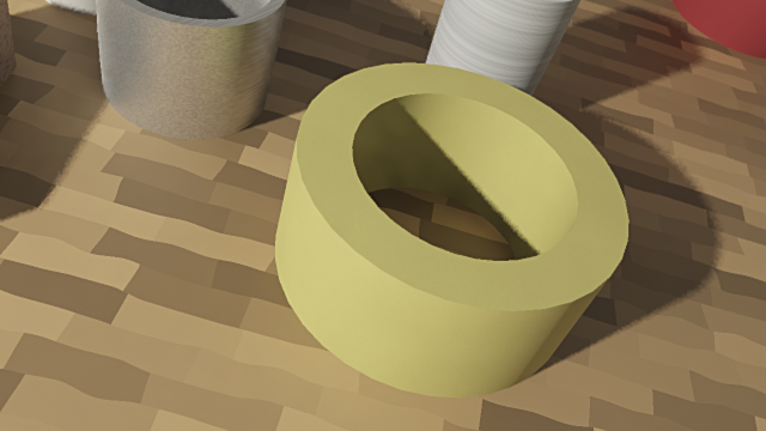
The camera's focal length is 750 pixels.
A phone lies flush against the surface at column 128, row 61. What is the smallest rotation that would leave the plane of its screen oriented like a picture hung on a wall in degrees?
1
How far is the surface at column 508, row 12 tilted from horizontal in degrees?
90
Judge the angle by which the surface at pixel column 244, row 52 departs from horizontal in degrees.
89
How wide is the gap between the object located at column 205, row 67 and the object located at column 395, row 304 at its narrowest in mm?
35
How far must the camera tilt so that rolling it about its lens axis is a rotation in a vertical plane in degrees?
45
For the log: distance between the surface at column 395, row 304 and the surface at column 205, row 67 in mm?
115
